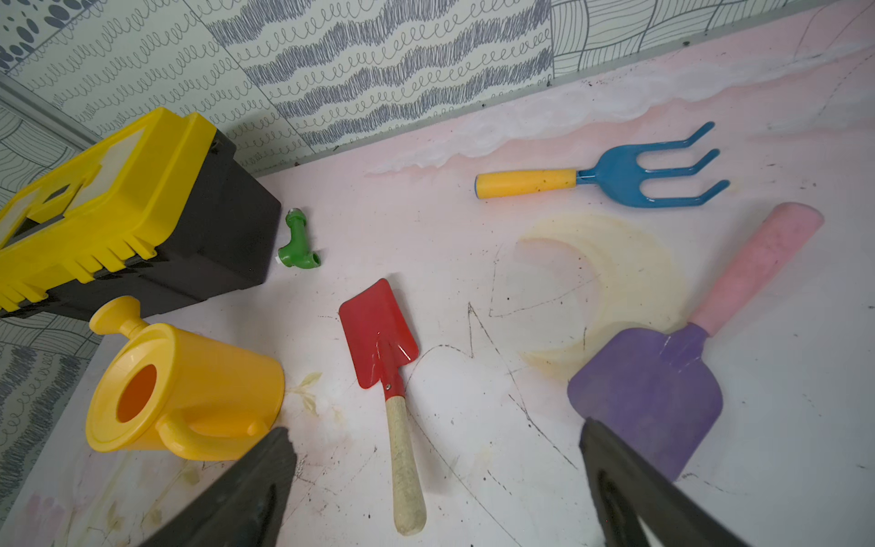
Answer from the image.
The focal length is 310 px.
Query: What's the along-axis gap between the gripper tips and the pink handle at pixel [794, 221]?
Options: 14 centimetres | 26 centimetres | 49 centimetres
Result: 14 centimetres
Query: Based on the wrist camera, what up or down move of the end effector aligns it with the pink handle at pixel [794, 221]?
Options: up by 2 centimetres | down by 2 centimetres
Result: up by 2 centimetres
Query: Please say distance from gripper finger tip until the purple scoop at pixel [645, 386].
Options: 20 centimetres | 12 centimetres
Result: 20 centimetres
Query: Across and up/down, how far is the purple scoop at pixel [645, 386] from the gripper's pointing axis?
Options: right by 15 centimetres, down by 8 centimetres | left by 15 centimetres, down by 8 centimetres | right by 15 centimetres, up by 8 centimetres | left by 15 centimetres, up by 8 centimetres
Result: right by 15 centimetres, down by 8 centimetres
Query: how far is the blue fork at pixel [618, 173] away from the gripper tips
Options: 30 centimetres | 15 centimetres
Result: 30 centimetres
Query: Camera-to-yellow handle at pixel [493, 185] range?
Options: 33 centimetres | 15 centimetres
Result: 33 centimetres
